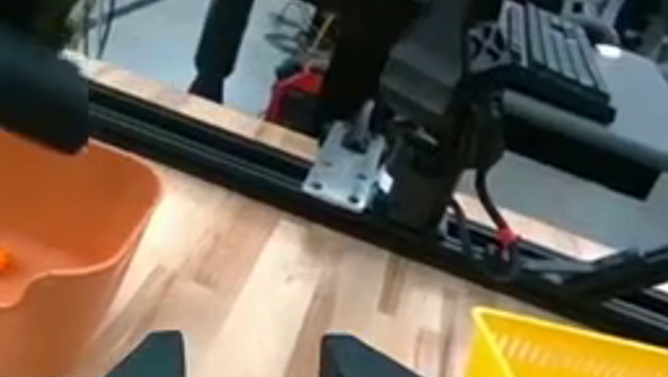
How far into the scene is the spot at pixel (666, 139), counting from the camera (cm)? Depth: 99.6 cm.
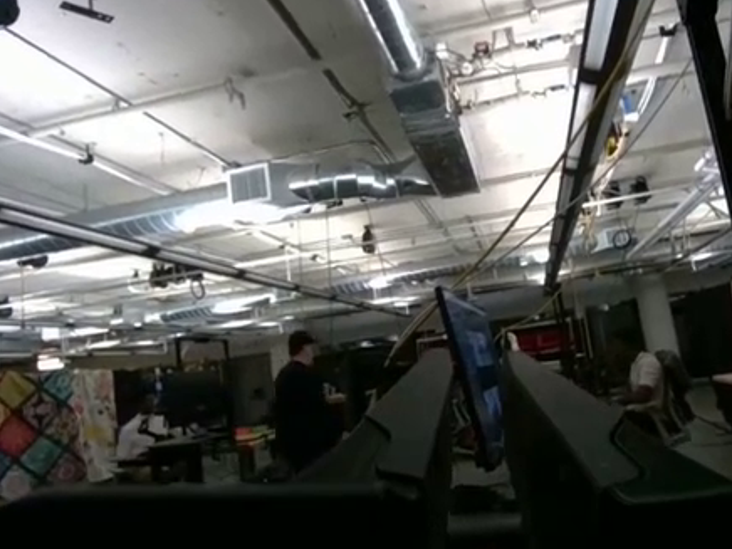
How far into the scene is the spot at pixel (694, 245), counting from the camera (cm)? Depth: 487.5 cm.
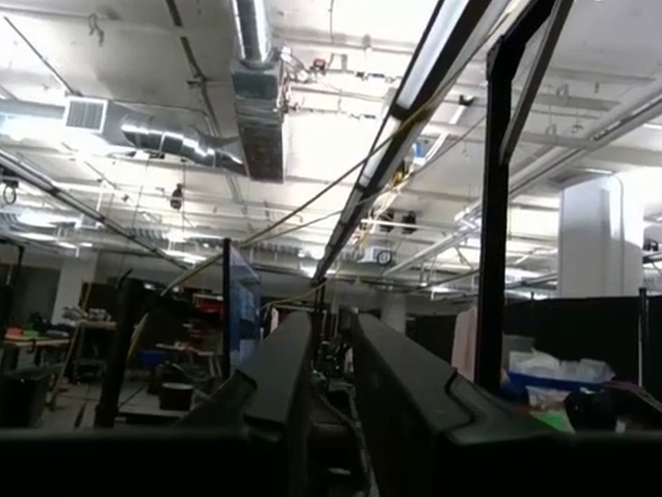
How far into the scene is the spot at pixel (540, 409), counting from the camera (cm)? Depth: 235.4 cm.
